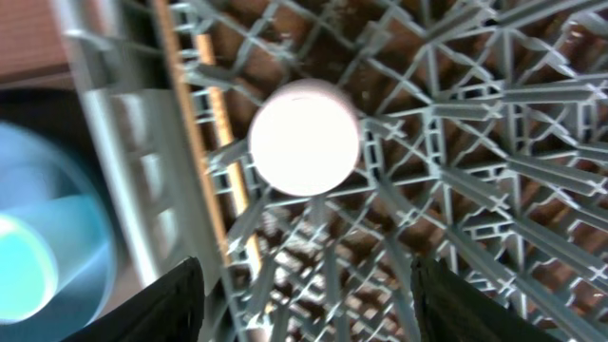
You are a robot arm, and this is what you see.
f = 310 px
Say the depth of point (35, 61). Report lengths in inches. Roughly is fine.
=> ~10 inches
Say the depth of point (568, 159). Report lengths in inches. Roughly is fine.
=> ~9 inches
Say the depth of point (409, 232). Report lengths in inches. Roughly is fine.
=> ~10 inches
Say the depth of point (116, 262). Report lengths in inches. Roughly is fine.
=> ~10 inches
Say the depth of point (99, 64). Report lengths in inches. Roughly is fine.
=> ~7 inches
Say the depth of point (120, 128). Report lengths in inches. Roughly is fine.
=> ~7 inches
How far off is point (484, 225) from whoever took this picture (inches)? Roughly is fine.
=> ~10 inches
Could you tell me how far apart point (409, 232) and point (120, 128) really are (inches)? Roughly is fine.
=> ~9 inches
